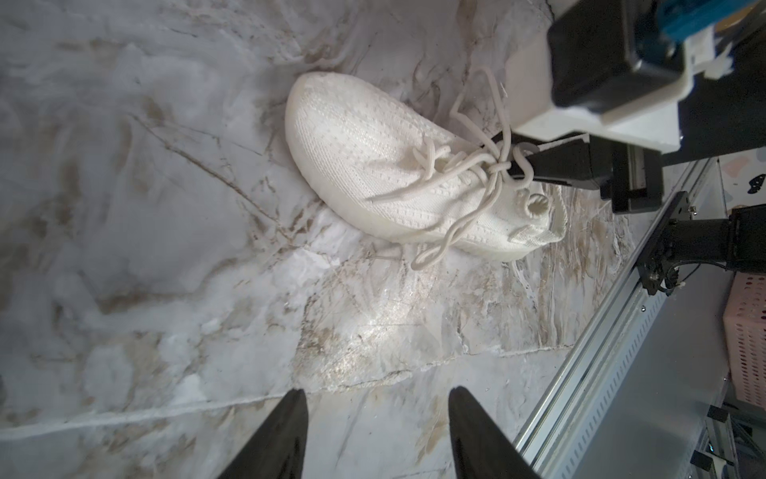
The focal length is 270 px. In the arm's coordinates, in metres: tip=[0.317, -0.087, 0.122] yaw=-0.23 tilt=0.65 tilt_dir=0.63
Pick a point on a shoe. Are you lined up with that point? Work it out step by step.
Shoe: at (419, 187)
Spot straight below the gripper: (310, 325)
Offset right in the picture ≈ 0.063 m
Offset up in the picture ≈ 0.090 m
Picture right, in the arm's axes = (cos(yaw), sin(yaw)) = (cos(-0.23), sin(-0.23)) = (0.974, -0.228)
Picture up, in the arm's axes = (-sin(yaw), cos(yaw)) = (0.228, 0.974)
Move = offset right * picture right + offset up * picture up = 0.063 * (0.974, -0.228) + 0.090 * (0.228, 0.974) = (0.082, 0.073) m
New position = tip + move = (0.317, -0.087) + (0.082, 0.073) = (0.399, -0.014) m
Length of the move = sqrt(0.082^2 + 0.073^2) = 0.110 m
Lined up (within 0.02 m)? 0.110 >= 0.02, so no
